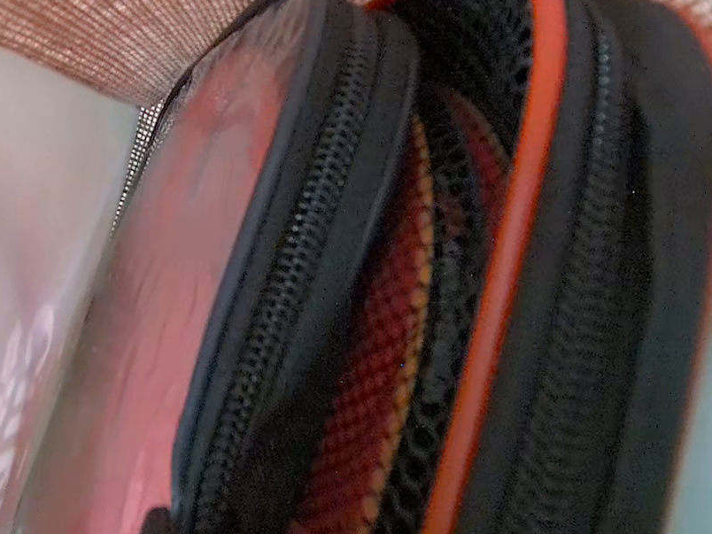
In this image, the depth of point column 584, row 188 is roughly 90 millimeters.
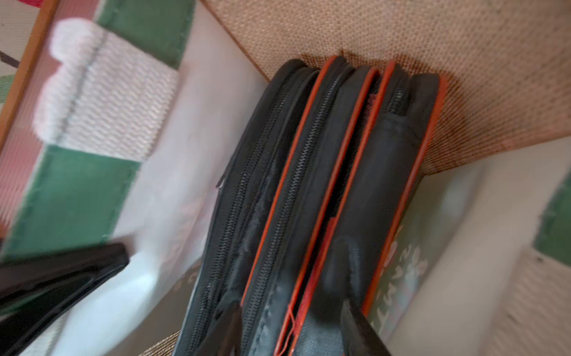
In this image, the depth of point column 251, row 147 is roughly 125 millimeters.
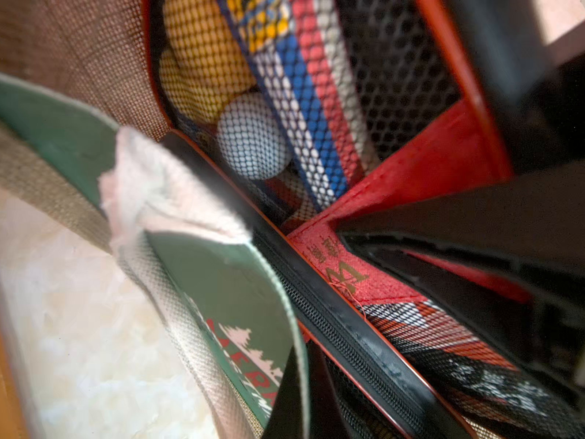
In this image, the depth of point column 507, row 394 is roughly 115 millimeters.
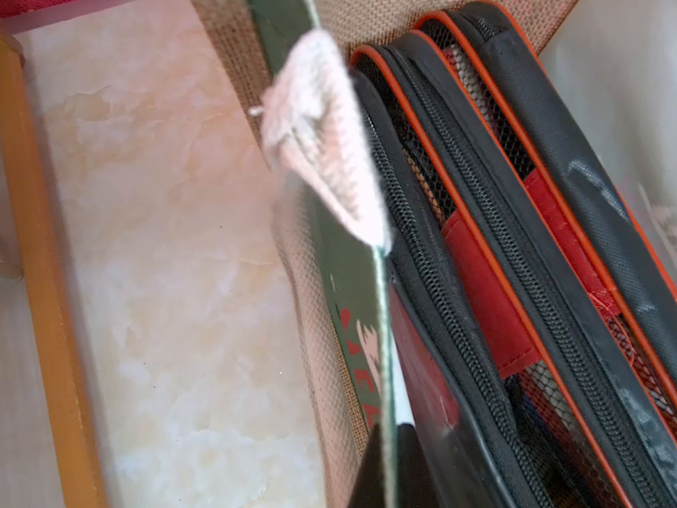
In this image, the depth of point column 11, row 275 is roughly 286 millimeters.
